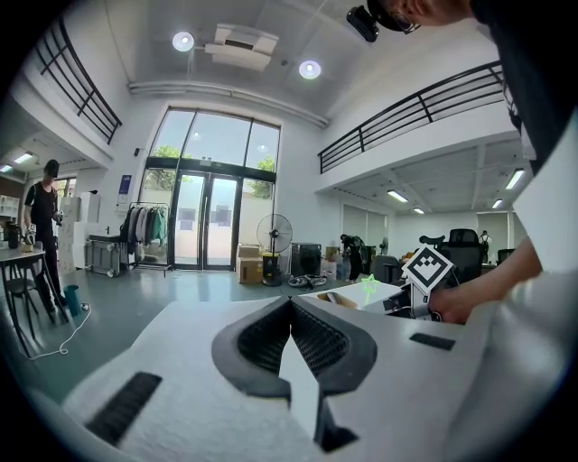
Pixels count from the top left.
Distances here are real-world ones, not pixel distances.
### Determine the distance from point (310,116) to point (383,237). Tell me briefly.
The 3D distance between point (310,116) and point (383,237) comes to 6304 millimeters.

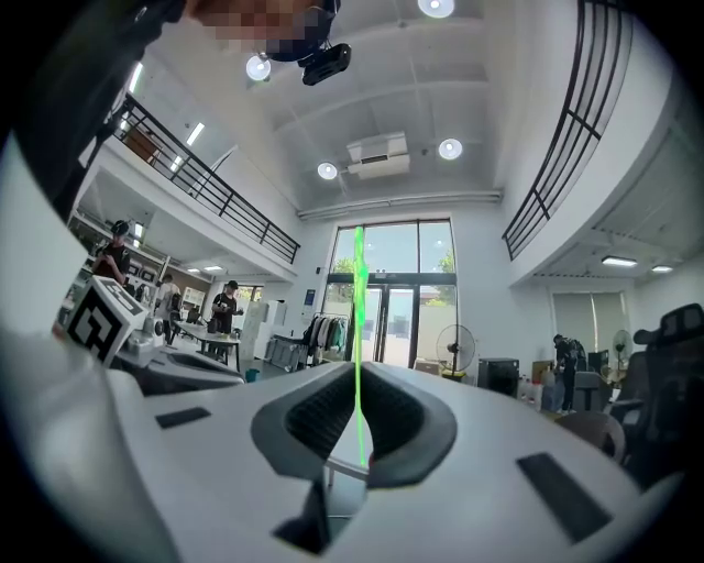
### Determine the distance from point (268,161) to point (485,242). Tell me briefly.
The 3D distance between point (268,161) and point (485,242) comes to 6883 millimeters.

